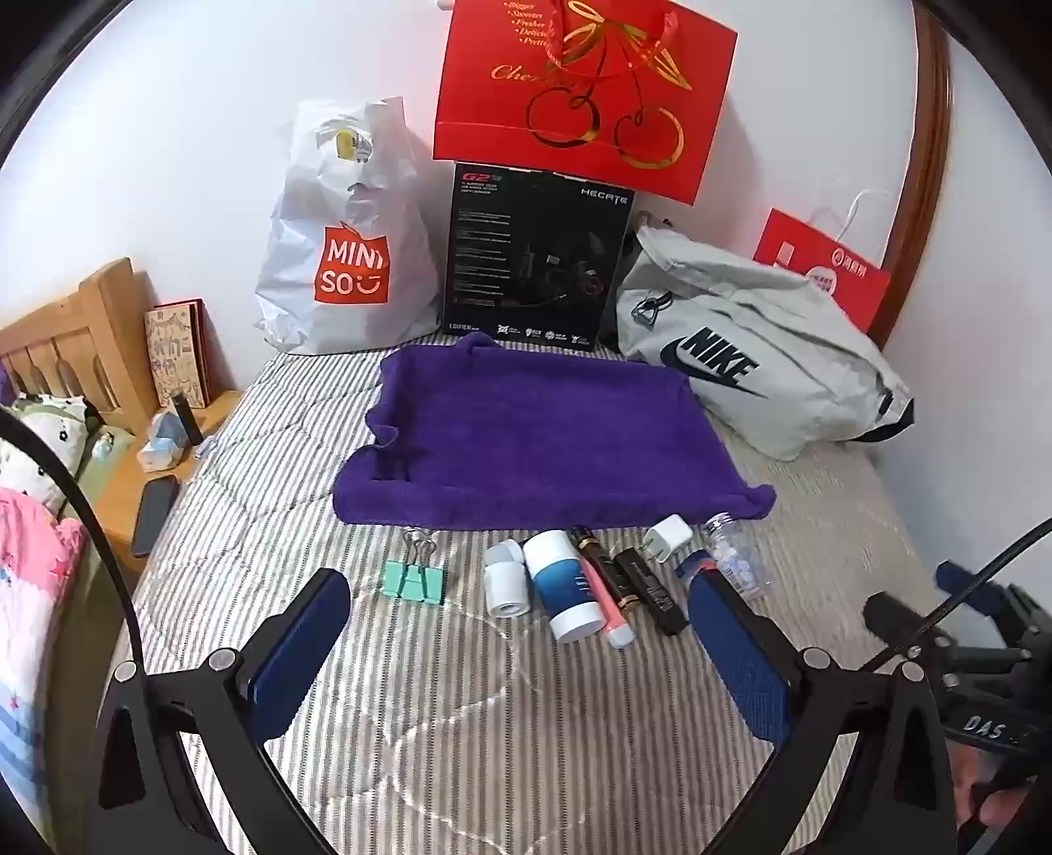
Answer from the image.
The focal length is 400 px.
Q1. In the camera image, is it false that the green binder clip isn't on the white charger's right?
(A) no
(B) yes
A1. A

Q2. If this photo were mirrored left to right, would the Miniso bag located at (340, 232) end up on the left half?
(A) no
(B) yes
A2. A

